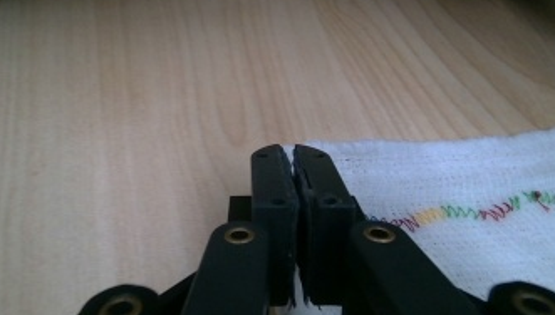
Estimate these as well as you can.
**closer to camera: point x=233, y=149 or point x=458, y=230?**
Point x=458, y=230.

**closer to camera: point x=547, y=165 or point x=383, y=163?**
Point x=383, y=163.

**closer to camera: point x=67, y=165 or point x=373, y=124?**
Point x=67, y=165.

